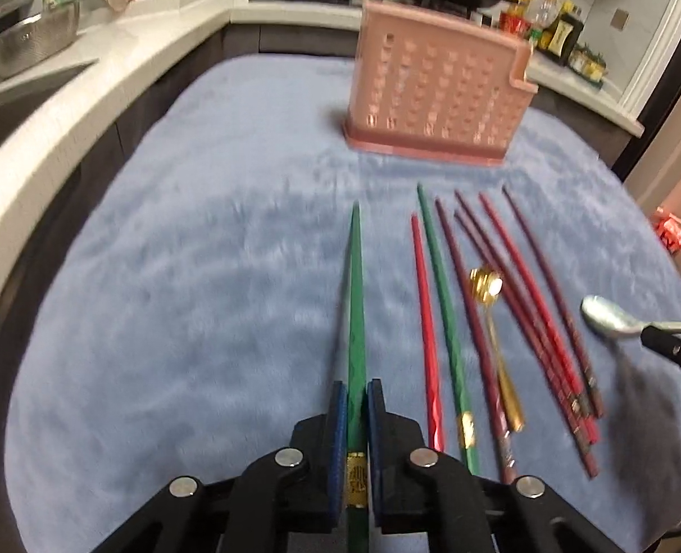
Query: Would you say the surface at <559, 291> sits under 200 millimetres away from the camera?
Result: no
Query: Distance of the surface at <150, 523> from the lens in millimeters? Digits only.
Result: 50
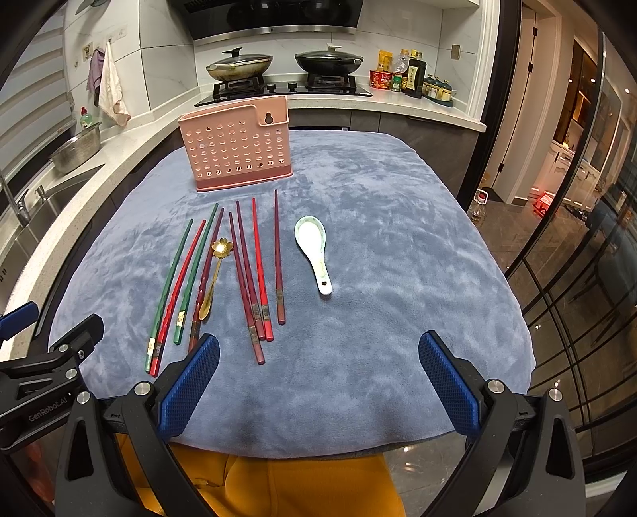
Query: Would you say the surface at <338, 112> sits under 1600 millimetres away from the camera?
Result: yes
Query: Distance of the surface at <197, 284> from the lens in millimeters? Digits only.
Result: 270
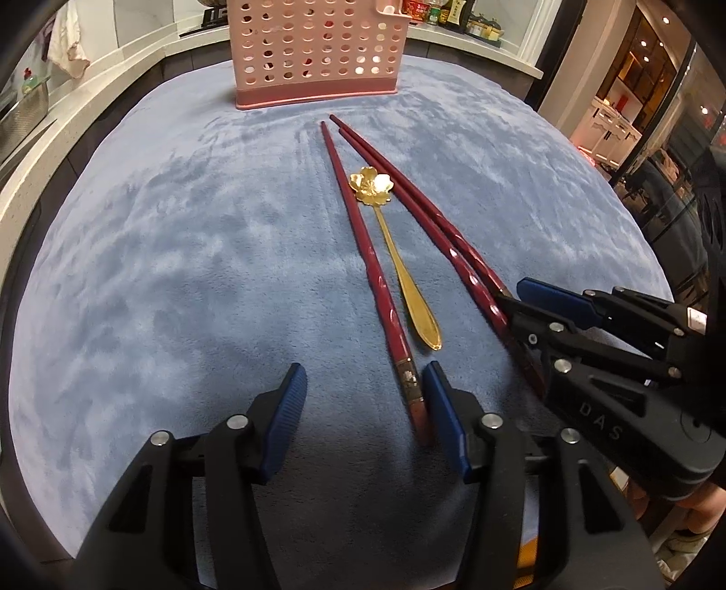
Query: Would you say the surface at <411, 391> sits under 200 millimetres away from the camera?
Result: yes
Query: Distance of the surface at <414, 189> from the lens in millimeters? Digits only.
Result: 172
